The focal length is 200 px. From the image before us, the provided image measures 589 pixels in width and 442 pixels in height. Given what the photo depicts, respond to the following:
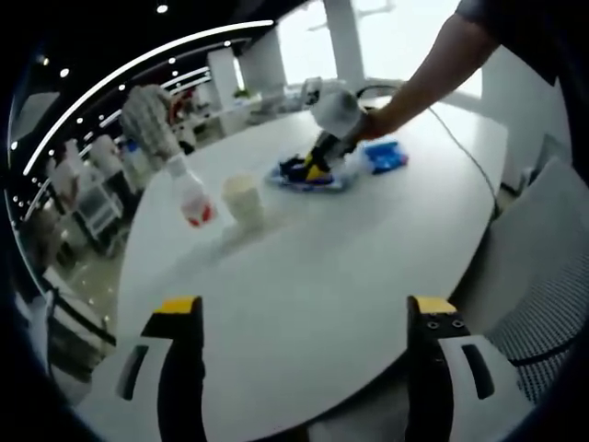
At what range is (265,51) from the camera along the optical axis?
11.519 ft

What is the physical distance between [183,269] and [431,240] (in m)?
0.427

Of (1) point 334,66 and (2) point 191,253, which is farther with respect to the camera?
(1) point 334,66

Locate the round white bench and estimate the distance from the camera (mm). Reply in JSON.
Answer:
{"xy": [313, 267], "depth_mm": 271}

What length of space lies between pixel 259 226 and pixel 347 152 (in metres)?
0.210

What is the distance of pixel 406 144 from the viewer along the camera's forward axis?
1.787 ft

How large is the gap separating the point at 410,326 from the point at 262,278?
0.739 ft

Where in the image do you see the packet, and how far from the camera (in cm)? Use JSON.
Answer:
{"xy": [384, 157], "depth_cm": 45.1}

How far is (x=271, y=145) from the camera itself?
706 millimetres

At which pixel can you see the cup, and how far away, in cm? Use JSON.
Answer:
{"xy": [243, 197], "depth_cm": 30.7}

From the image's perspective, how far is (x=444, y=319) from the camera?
0.066 meters

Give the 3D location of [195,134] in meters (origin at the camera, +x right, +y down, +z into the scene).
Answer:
(-2.930, -2.271, 4.470)

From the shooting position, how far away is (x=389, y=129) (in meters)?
0.280

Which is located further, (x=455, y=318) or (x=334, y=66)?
(x=334, y=66)

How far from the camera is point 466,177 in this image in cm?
36.1

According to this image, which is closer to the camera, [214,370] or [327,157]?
[214,370]

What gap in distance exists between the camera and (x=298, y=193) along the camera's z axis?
41.8 centimetres

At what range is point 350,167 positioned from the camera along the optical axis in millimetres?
446

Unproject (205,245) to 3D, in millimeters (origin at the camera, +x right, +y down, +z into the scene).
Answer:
(-185, 54, 341)

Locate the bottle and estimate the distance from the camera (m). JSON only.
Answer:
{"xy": [190, 191], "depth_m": 0.259}

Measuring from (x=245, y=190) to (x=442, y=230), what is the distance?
33.7 centimetres
